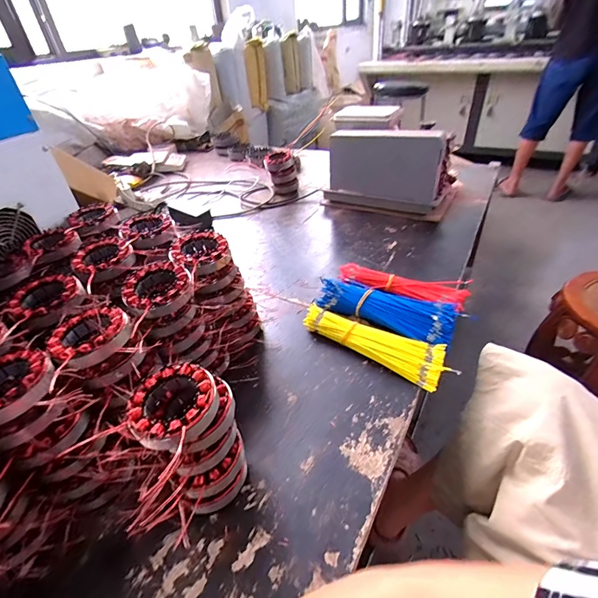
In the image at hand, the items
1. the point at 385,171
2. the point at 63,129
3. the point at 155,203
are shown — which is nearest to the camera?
the point at 385,171

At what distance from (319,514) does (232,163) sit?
1.265 meters

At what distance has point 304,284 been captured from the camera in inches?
28.96

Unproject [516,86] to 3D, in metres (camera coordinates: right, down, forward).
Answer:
(1.278, -1.248, 2.045)

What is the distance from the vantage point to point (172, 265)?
0.485m

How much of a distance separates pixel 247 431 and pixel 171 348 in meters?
0.158

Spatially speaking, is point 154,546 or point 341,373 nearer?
point 154,546

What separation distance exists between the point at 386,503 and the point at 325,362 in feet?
1.180

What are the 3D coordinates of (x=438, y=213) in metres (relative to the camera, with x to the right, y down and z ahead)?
(0.360, -0.221, 0.900)

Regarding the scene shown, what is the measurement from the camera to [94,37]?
2049mm

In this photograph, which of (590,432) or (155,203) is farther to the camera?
(155,203)

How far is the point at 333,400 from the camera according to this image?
50.9 cm

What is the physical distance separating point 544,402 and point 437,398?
1.891 ft

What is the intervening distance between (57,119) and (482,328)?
1.845 metres

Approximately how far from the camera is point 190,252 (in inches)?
21.21

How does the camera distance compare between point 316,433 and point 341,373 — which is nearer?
point 316,433

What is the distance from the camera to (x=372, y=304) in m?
0.614

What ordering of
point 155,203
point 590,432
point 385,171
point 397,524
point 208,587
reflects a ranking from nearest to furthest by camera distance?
point 208,587 → point 590,432 → point 397,524 → point 385,171 → point 155,203

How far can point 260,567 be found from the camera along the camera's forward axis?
1.184ft

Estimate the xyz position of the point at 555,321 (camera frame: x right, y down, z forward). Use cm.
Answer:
(67.5, 5.9, 91.3)

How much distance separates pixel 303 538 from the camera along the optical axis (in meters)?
0.376

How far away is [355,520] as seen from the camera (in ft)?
1.256
